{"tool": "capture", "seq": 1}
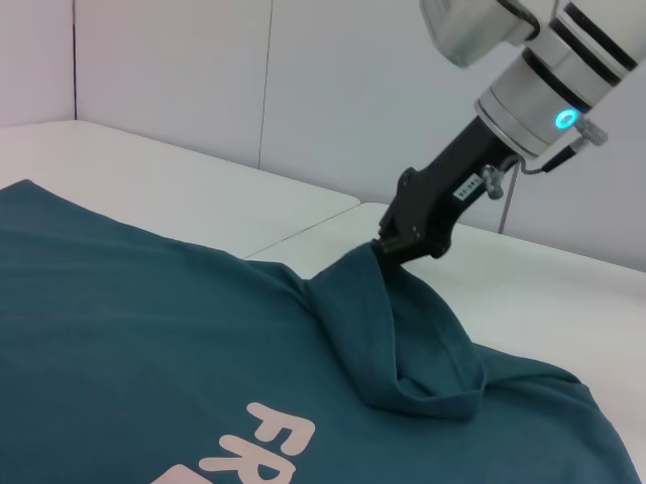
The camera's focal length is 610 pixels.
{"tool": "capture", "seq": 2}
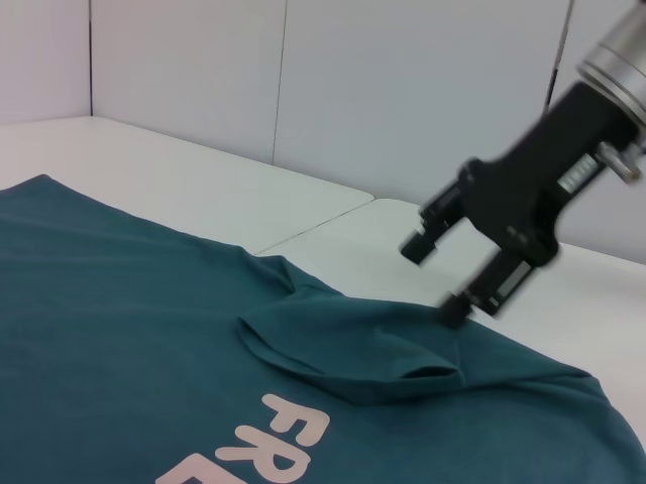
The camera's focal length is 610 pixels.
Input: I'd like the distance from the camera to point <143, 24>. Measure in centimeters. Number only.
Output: 102.5
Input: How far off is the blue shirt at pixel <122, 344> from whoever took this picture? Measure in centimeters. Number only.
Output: 44.0
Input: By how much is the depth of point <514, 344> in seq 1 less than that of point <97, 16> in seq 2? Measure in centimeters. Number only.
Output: 53.5
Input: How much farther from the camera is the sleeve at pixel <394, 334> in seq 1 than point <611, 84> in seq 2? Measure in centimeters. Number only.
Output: 13.3
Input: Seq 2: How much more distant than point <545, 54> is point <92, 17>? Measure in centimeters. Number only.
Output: 32.9
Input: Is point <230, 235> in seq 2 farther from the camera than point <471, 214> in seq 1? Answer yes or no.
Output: no
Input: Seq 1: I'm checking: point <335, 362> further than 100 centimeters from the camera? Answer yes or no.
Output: no
